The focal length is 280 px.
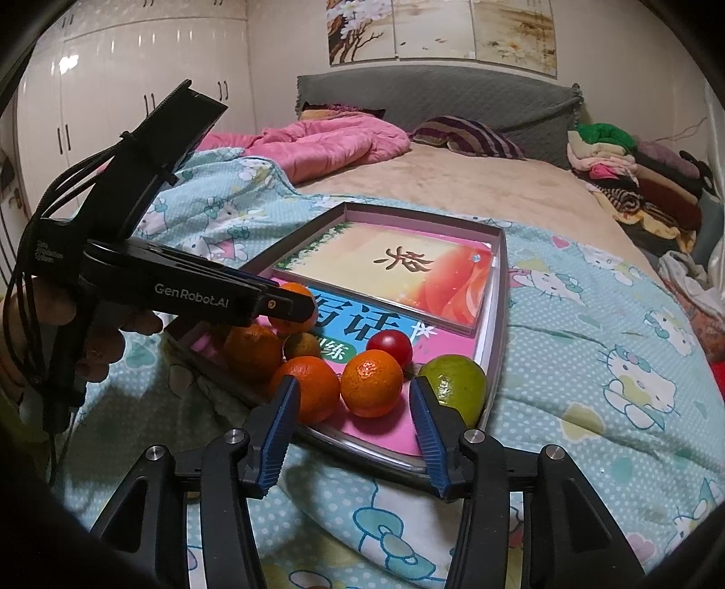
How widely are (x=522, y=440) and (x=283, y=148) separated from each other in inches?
28.33

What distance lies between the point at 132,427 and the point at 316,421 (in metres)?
0.143

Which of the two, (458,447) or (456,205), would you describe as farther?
(456,205)

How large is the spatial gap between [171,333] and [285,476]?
14.9cm

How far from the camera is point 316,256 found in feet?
0.977

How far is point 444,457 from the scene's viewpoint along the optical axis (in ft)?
0.231

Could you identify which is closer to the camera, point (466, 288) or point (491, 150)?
point (466, 288)

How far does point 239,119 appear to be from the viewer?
7.064 feet

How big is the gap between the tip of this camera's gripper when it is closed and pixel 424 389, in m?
0.035

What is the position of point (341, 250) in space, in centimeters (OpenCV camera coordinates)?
(-1.7, -6.7, 30.6)

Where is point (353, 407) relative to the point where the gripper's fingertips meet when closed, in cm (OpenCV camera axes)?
(-0.3, 1.6, 1.4)

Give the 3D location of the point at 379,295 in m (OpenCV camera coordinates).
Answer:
(0.019, -0.013, 0.237)

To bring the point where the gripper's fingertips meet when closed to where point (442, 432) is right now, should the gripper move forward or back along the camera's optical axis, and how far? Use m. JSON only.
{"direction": "back", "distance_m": 0.049}

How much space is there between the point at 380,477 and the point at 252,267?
221mm

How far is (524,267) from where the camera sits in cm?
28.5

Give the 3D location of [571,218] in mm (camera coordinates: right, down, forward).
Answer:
(466, -200, 454)

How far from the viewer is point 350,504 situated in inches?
3.95

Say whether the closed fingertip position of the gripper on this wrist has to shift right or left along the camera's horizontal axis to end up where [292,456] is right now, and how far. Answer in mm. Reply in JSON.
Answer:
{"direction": "left", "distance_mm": 34}

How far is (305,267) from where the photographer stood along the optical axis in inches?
11.00

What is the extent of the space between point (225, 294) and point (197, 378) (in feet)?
0.355

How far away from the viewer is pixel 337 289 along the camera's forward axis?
253 mm

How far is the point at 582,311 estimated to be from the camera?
0.696ft

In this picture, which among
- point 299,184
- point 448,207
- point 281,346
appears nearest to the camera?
point 281,346

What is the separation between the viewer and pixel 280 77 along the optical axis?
1900 millimetres

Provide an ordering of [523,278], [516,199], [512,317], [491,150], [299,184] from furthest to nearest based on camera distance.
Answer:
[491,150], [299,184], [516,199], [523,278], [512,317]

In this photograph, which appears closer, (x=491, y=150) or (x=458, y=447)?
(x=458, y=447)

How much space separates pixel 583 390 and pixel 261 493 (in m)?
0.200
